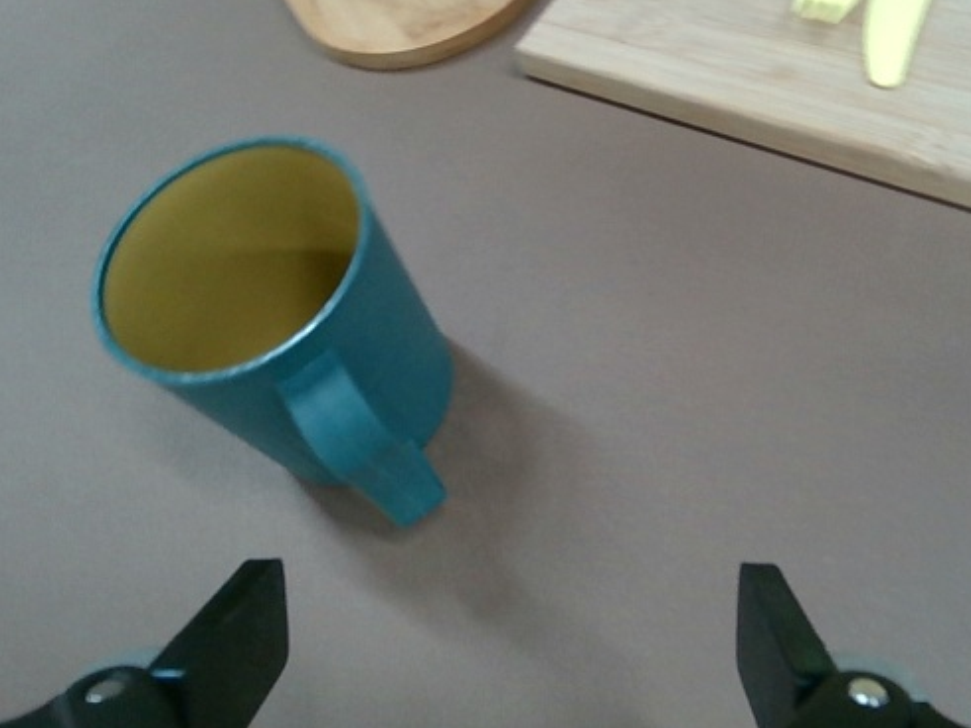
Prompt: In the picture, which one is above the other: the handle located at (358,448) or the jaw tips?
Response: the handle located at (358,448)

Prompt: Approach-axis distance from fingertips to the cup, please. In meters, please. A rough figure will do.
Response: 0.11

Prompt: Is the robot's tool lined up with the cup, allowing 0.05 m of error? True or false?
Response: false

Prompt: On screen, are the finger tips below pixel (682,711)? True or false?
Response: false

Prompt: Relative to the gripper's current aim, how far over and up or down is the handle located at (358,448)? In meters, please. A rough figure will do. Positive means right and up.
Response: (-0.04, 0.02)

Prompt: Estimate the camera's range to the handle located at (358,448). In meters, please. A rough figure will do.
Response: 0.20

